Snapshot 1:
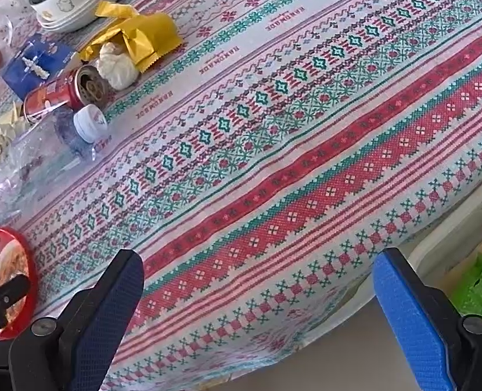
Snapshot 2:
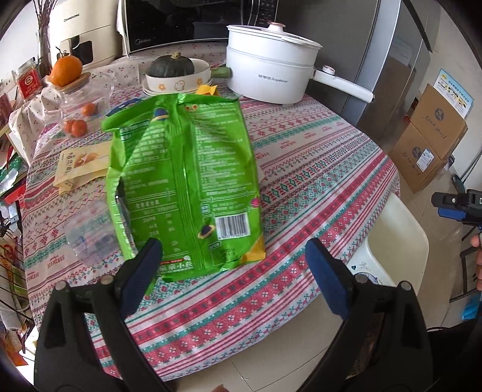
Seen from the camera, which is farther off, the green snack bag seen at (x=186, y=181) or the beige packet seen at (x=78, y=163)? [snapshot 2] beige packet
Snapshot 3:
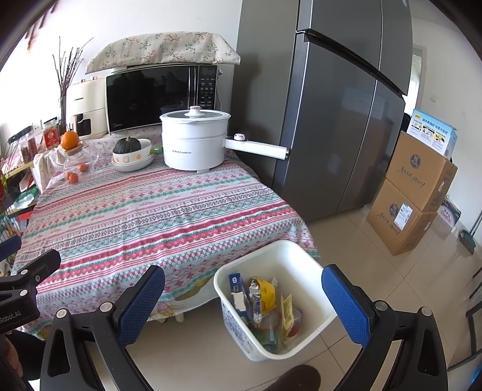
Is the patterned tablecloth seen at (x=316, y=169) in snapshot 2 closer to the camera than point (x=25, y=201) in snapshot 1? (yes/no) yes
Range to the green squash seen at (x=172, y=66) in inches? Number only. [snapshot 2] 11.9
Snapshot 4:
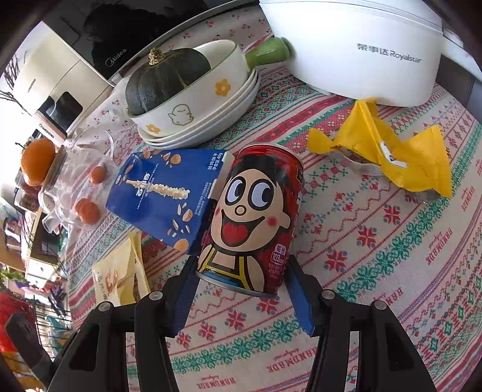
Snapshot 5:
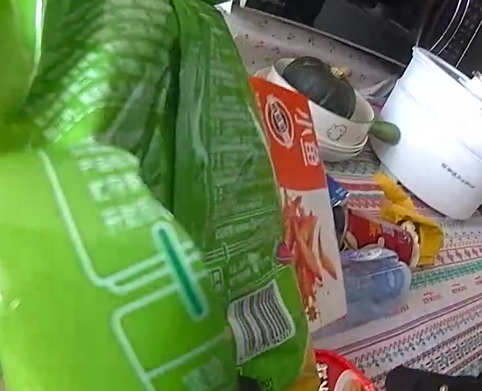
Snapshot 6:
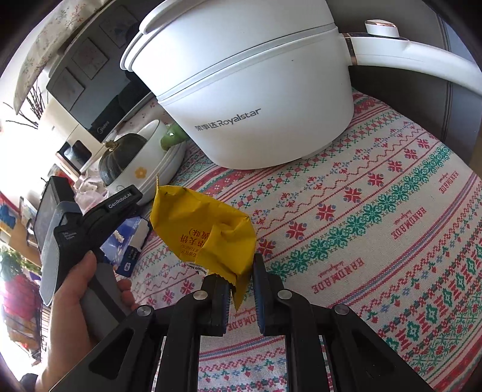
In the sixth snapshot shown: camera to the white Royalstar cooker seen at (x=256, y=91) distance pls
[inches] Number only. 4.4
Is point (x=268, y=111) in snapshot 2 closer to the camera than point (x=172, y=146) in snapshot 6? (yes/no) no
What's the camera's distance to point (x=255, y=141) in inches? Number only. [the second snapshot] 12.6
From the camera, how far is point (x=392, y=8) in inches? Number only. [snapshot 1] 10.0
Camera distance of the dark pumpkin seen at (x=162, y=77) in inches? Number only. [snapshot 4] 4.9
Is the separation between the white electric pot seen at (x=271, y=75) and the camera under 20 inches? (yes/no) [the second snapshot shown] yes
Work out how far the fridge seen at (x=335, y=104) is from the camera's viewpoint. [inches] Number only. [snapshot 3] 21.8
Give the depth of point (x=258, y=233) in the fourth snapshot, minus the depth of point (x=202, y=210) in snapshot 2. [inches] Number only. -3.1
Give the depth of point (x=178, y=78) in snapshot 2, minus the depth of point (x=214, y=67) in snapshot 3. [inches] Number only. -12.4
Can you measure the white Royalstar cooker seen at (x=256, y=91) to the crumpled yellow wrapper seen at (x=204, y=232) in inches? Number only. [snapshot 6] 4.0
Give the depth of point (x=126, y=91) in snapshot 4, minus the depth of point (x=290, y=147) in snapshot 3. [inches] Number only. -18.0
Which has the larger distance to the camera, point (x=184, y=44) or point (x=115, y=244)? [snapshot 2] point (x=184, y=44)
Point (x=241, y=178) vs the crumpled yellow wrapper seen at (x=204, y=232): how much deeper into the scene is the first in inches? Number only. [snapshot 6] 4.2
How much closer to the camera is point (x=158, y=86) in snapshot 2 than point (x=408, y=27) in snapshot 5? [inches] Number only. 11.8
